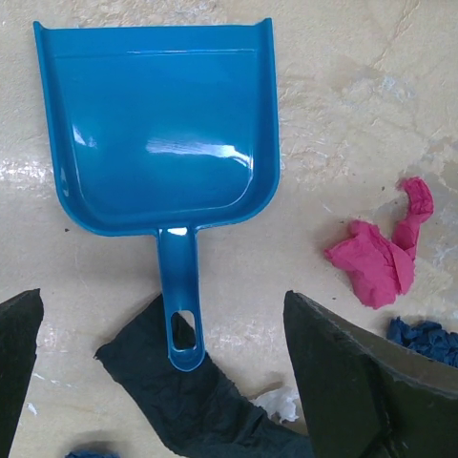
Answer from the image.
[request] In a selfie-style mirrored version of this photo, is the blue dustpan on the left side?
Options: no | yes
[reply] no
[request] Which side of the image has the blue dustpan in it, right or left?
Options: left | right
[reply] left
